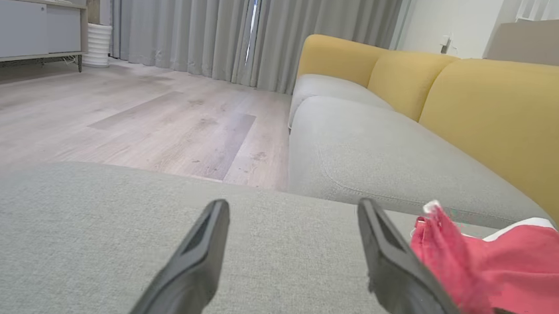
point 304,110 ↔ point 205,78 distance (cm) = 244.3
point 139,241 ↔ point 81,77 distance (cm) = 266.8
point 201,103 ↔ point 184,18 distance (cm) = 152.3
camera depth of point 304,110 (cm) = 135.8
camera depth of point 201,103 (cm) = 245.4
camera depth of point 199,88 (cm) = 298.9
